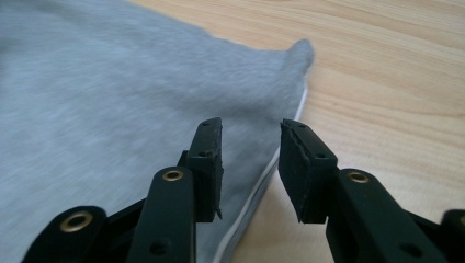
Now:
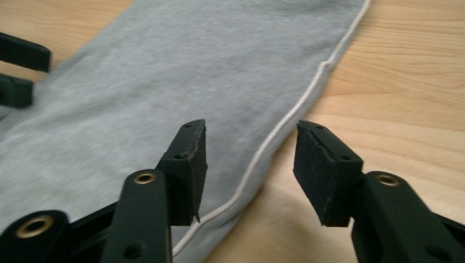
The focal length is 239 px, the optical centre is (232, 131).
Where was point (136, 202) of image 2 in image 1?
on the gripper
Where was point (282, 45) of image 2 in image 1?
hidden
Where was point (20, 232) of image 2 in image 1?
on the gripper
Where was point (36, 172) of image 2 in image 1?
out of view
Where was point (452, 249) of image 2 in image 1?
on the gripper
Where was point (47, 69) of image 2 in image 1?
out of view
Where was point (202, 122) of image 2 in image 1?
on the gripper
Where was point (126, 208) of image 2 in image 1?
on the gripper
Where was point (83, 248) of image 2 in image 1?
on the gripper
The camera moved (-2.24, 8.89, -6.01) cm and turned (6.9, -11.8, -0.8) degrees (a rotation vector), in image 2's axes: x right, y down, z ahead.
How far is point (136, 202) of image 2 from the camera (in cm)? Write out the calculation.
Match in image 1: it moves with the camera, so can't triangulate
Depth by eye ≈ 5.9 cm
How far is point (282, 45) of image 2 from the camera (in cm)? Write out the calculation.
Match in image 1: hidden, so can't triangulate
Depth by eye ≈ 18.4 cm
